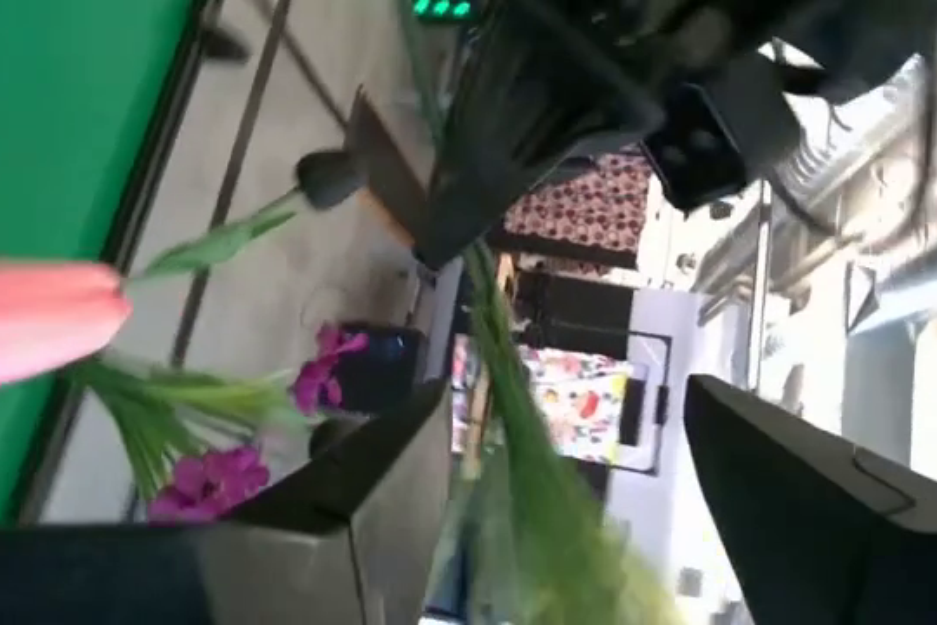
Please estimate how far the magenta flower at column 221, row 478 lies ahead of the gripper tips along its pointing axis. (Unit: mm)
About 163 millimetres
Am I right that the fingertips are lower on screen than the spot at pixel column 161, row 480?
No
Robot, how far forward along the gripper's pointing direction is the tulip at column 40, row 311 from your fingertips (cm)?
About 3.5 centimetres
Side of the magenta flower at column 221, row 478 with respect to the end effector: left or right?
Left
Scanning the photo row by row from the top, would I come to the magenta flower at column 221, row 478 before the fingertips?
No
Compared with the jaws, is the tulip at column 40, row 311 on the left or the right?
Left
